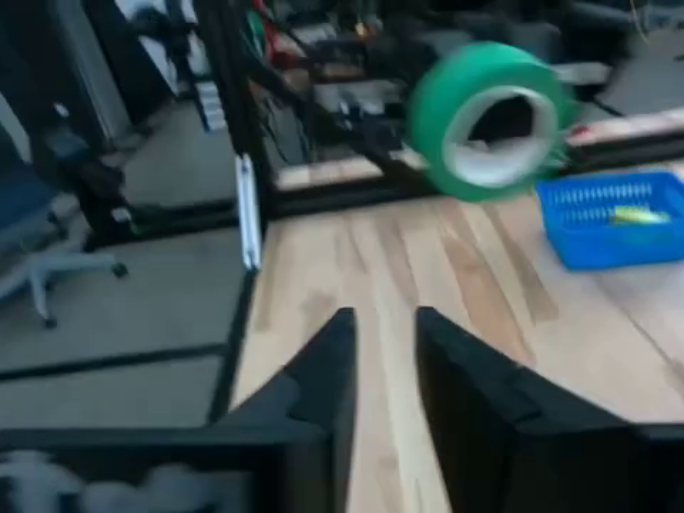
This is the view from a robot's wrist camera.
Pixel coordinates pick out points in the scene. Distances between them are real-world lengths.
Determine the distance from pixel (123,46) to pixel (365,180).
Around 142.3 in, point to point.

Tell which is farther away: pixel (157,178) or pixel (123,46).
Probably pixel (123,46).

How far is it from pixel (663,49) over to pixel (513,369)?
187.6 in

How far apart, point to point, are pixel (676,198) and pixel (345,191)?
I'd say 16.3 in.

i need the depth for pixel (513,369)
Looks like 3.0 in.

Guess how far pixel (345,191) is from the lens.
Close to 27.4 in.

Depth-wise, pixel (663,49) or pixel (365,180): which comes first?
It's pixel (365,180).

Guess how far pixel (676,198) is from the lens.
I'd estimate 19.6 in.

